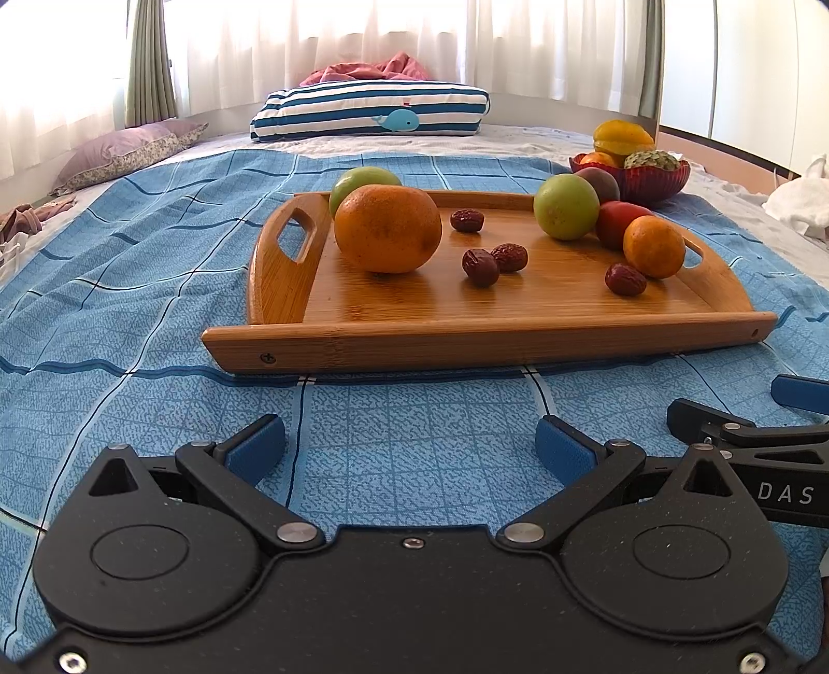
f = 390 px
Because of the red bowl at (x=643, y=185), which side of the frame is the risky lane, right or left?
Right.

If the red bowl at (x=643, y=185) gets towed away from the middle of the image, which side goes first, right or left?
Right.

